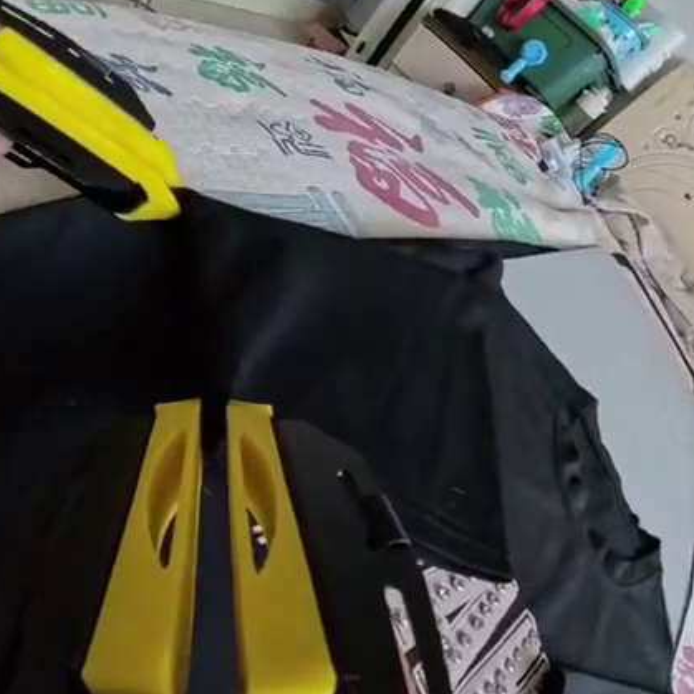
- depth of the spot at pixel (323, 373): 353 mm.
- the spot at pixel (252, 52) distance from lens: 726 mm.
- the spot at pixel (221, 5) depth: 2514 mm.
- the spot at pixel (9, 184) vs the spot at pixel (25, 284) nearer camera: The spot at pixel (25, 284).
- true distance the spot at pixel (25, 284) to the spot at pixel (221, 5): 3140 mm.
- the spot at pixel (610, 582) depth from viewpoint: 468 mm.
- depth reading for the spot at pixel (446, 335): 484 mm.
